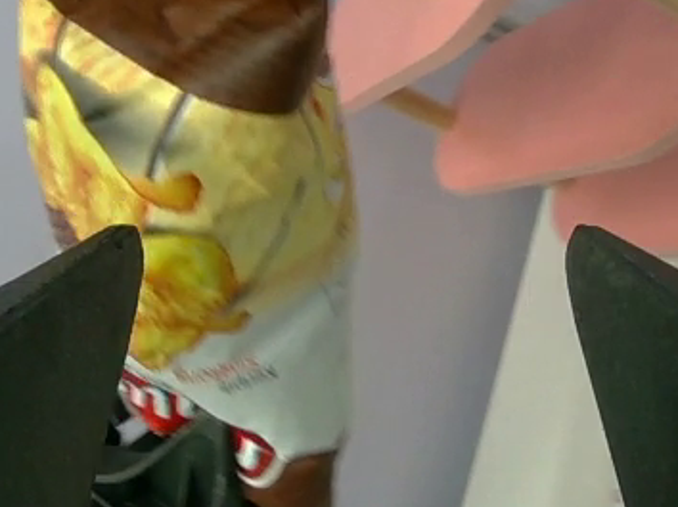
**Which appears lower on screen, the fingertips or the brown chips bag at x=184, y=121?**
In the photo, the fingertips appear lower than the brown chips bag at x=184, y=121.

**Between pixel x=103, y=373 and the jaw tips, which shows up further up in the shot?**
The jaw tips are further up in the shot.

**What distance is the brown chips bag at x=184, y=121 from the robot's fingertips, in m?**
The brown chips bag at x=184, y=121 is 0.075 m away.

